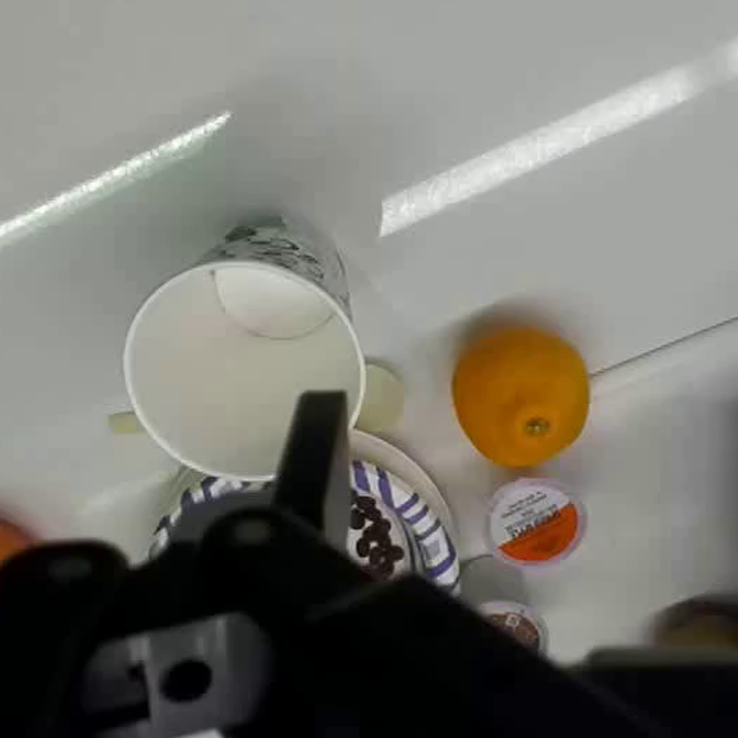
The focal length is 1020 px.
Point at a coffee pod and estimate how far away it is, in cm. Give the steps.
Position in the image: (536, 521)
Edge pixels: (489, 522), (584, 522)
Apparent size = 584 - 489 = 95 px
Actual size ≈ 4.4 cm
Distance from the camera = focal length * actual size / apparent size = 1020 * 4.4 / 95 = 47.2 cm
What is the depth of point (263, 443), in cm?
40.3
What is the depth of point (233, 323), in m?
0.472
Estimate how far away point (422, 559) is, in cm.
50.2
